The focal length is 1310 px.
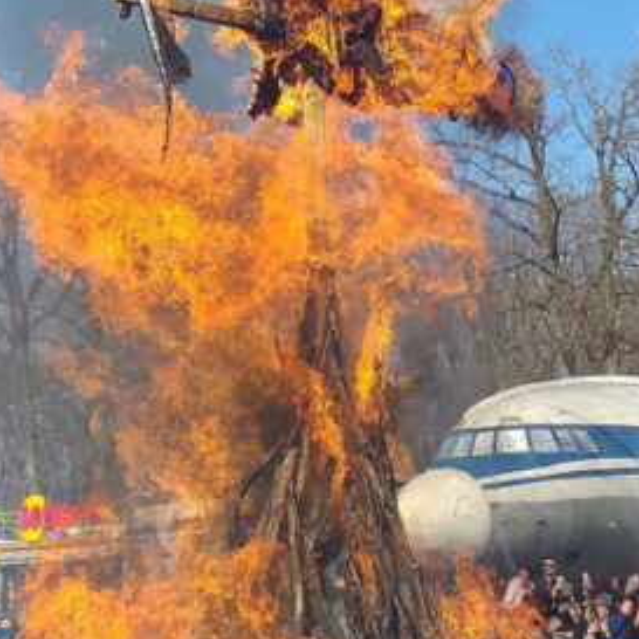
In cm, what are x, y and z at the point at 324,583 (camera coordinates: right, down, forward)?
(3, 178, 907)

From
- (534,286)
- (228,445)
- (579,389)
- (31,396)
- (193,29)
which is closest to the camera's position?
(228,445)

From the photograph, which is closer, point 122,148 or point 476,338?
point 122,148

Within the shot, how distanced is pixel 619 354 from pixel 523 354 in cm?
292

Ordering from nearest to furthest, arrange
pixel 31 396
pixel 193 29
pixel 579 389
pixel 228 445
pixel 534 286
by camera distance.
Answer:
pixel 228 445 → pixel 193 29 → pixel 31 396 → pixel 579 389 → pixel 534 286

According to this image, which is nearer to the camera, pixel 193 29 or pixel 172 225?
pixel 172 225

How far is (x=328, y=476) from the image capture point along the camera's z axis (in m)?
9.36

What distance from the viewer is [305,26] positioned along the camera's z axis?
9.84m

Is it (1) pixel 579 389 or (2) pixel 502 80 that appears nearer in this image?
(2) pixel 502 80

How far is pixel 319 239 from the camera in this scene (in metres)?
9.89

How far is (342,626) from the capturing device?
29.3 ft

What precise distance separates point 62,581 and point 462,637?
125 inches

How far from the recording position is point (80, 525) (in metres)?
11.7

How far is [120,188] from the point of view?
996 cm

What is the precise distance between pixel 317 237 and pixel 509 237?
3365cm

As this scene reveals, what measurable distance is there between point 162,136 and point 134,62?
174 cm

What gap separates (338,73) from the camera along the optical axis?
9.99 meters

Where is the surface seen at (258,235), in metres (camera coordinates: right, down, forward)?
(-0.46, -0.64, 9.86)

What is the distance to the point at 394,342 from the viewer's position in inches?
440

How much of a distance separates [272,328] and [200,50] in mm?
3603

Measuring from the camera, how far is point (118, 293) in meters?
10.3

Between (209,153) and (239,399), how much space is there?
1.98 metres

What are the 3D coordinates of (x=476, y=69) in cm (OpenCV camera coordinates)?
(127, -203, 1054)
